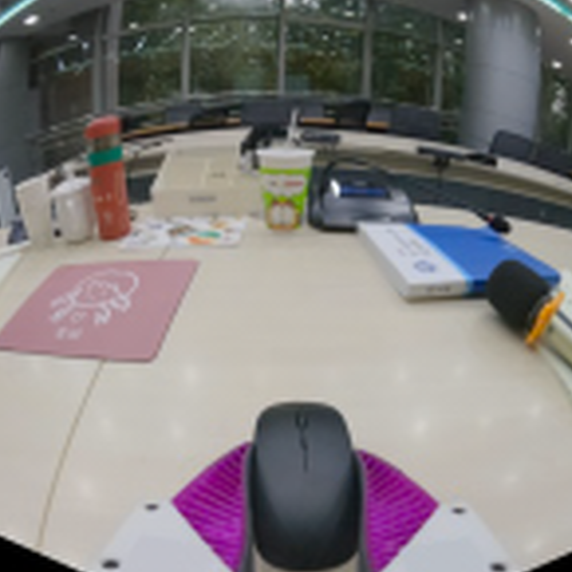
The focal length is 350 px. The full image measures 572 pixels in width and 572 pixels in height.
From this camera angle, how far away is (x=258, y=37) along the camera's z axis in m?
4.02

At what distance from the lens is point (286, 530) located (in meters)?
0.11

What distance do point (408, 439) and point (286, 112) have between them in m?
2.81

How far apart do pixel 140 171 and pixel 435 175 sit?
1.55 meters

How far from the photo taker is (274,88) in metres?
4.47

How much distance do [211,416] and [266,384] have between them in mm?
56

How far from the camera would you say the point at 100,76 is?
3.76 meters

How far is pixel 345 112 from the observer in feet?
8.53

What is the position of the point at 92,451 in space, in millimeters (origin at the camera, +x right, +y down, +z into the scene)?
(-154, 124, 215)

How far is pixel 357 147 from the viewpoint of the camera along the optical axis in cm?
159.5

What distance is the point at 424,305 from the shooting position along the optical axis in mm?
392

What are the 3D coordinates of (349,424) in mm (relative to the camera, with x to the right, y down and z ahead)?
(48, 106, 249)

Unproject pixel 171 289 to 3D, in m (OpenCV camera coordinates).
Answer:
(-0.143, 0.003, 0.417)

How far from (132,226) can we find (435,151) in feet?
5.01

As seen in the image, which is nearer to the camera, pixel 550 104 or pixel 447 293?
pixel 447 293

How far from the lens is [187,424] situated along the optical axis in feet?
0.81

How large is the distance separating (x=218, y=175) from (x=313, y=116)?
154.63 inches

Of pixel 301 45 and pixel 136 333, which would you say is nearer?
pixel 136 333

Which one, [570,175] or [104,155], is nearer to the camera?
[104,155]

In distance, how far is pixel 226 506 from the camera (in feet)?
0.32

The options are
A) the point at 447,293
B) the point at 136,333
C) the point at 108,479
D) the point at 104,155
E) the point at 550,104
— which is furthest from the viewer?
the point at 550,104

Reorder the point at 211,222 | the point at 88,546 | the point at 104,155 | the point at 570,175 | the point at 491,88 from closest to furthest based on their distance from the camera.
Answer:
1. the point at 88,546
2. the point at 104,155
3. the point at 211,222
4. the point at 491,88
5. the point at 570,175

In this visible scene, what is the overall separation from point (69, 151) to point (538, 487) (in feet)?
19.04
